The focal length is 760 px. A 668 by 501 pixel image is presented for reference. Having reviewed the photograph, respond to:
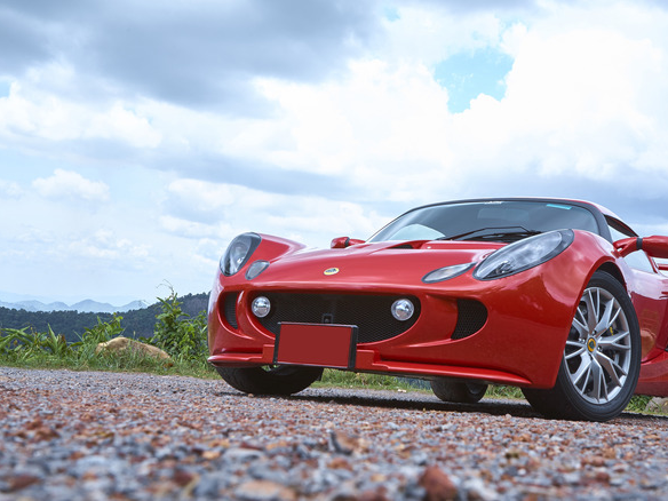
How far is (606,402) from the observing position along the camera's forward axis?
3941 mm

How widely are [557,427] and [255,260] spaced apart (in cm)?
211

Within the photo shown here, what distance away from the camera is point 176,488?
142 cm

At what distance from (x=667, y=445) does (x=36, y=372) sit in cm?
531

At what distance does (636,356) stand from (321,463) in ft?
9.72

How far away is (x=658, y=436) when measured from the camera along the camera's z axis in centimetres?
279

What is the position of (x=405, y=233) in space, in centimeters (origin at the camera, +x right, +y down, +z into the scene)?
(47, -11, 504)

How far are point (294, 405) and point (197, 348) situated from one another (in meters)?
6.03

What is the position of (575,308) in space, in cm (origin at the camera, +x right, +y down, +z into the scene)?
(116, 28, 364)

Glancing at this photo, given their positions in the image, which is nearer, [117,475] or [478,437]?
[117,475]

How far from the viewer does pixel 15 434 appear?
6.49 ft

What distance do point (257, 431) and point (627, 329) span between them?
2.58 m

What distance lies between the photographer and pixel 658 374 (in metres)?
4.92

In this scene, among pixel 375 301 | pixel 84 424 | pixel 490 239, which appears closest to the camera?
pixel 84 424

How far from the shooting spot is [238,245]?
462 centimetres

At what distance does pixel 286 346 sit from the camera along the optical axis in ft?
12.7

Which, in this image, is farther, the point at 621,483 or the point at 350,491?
the point at 621,483

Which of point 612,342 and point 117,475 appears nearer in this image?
point 117,475

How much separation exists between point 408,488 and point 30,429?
1.12m

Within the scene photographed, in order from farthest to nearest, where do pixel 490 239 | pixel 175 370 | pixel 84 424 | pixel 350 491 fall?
pixel 175 370
pixel 490 239
pixel 84 424
pixel 350 491

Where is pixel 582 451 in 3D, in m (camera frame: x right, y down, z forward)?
(0.75, 0.60, 2.27)

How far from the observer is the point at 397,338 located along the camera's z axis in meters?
3.67

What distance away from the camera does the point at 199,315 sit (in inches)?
381
